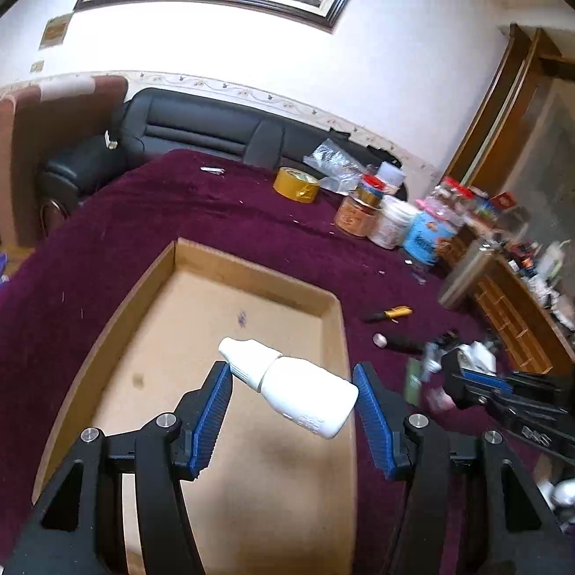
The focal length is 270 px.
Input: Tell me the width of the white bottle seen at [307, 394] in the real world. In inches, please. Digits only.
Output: 0.9
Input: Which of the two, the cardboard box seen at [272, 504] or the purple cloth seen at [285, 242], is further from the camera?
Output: purple cloth
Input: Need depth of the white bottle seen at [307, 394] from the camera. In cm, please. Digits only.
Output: 10.2
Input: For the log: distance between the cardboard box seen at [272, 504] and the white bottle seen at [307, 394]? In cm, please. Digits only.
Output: 13.1
